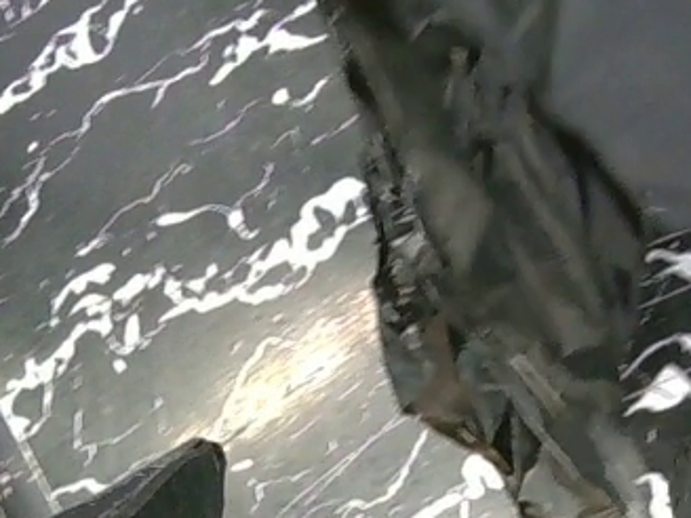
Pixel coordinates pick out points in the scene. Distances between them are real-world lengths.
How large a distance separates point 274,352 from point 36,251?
138 millimetres

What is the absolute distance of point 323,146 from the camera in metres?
0.374

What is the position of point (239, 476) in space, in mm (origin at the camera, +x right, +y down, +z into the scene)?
(-46, 95, 358)

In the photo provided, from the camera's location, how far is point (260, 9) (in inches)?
15.76

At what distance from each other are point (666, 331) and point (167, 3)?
10.97 inches

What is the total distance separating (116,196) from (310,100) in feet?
0.344

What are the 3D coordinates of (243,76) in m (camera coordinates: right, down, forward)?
(-0.045, -0.082, 0.396)

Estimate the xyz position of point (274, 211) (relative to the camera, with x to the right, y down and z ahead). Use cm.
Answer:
(-3.0, -2.0, 37.7)

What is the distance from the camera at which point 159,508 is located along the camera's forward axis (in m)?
0.118

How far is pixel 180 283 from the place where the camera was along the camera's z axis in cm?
38.8

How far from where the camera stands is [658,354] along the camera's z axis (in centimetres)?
30.1

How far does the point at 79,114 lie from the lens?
428 millimetres

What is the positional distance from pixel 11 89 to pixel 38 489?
0.199 meters

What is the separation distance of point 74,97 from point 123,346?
0.126 metres

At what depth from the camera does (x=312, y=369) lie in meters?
0.355

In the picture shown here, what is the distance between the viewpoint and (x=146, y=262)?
0.397 metres

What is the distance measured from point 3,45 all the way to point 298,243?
19.9 cm

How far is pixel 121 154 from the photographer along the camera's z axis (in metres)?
0.414
